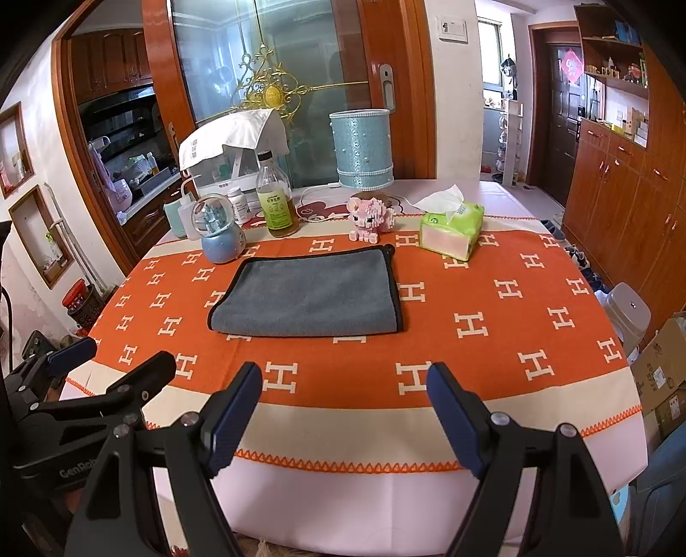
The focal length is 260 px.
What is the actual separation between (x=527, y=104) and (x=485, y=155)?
93.6cm

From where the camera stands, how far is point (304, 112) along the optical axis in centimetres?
66.9

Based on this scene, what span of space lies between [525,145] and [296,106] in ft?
9.649

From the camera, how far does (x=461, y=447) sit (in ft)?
0.252

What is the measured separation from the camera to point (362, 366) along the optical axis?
12.72 inches

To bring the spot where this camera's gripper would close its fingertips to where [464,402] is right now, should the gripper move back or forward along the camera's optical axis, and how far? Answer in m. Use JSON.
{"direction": "back", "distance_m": 0.045}

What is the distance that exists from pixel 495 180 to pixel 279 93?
2849 mm

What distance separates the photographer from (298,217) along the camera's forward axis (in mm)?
642

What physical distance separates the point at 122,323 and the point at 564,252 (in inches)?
40.01

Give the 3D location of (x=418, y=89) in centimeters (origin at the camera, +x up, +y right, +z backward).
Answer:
(59.2, 21.4, -56.1)

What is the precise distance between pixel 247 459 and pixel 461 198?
0.575 meters

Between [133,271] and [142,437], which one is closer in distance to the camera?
[142,437]

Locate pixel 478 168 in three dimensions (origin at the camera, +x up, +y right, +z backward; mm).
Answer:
(418, 442, -712)

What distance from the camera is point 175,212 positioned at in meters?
0.620

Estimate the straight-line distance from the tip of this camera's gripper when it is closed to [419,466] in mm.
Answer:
188

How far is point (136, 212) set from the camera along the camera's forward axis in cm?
120.8

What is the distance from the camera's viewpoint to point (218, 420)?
7.7 cm

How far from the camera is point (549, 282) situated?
374mm

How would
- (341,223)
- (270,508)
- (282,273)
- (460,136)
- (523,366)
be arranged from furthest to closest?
(460,136) → (341,223) → (282,273) → (523,366) → (270,508)

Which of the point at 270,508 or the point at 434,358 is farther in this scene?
the point at 434,358

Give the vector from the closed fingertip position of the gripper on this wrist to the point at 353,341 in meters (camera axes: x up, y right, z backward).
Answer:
(-0.027, 0.011, -0.224)

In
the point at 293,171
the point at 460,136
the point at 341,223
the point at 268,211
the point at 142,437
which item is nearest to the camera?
the point at 142,437

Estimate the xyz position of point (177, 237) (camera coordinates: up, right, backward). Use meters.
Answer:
(0.183, -0.531, -0.698)

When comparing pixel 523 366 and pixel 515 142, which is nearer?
pixel 523 366

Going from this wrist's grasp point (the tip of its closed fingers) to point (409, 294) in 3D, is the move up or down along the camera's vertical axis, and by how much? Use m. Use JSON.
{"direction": "up", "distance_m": 0.037}

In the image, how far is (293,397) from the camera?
0.302 m

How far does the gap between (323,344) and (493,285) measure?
0.293m
